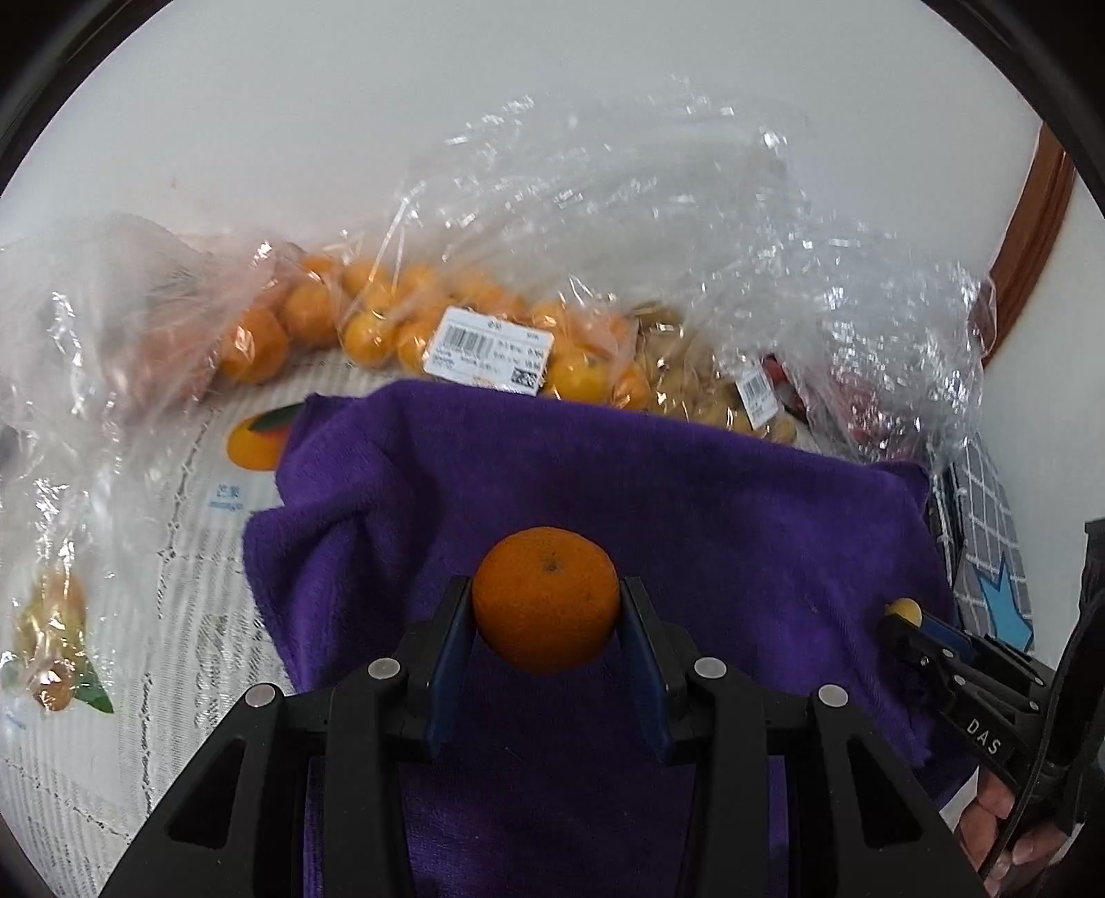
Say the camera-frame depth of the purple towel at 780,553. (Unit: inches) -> Maybe 7.5in.
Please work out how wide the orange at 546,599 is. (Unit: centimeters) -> Around 3.9cm across.
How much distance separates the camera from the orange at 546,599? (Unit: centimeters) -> Depth: 10.1cm.
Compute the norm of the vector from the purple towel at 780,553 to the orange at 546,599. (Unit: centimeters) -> ~15.1cm
